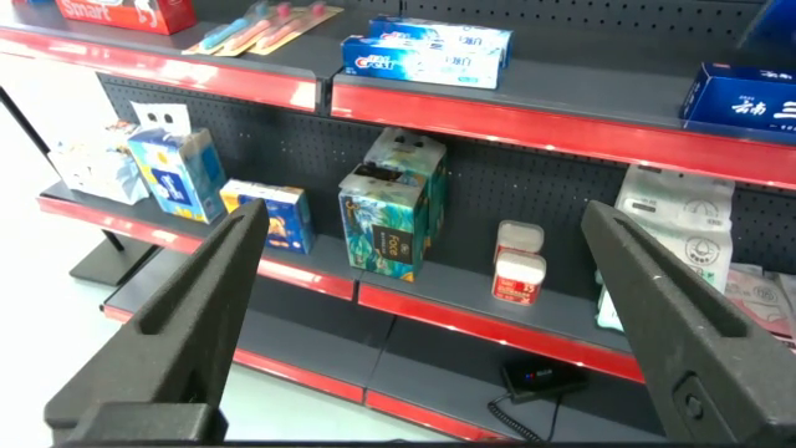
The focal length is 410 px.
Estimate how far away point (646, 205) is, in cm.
71.7
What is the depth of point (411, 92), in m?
0.480
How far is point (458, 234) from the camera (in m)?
0.849
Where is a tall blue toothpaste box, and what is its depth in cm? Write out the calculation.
Position in the image: (178, 162)
Edge pixels: (166, 131), (202, 221)
Size in the image = sqrt((202 - 166)^2 + (221 - 131)^2) = 97 px
Actual size: about 18.7 cm
Distance = focal length * actual size / size in the image = 410 * 18.7 / 97 = 79.0 cm
